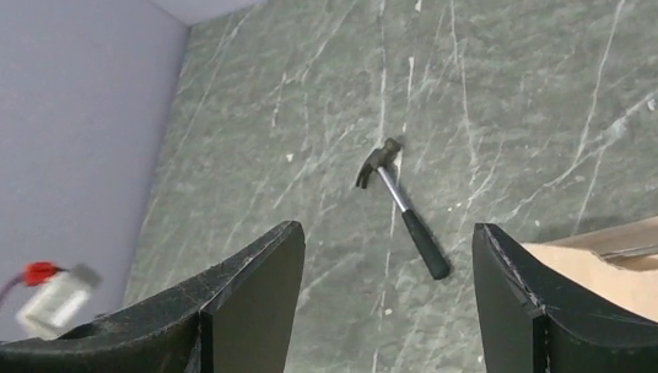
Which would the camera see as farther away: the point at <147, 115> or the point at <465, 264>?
point at <147, 115>
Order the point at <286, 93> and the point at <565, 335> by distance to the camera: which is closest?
point at <565, 335>
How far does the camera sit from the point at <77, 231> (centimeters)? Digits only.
87.2
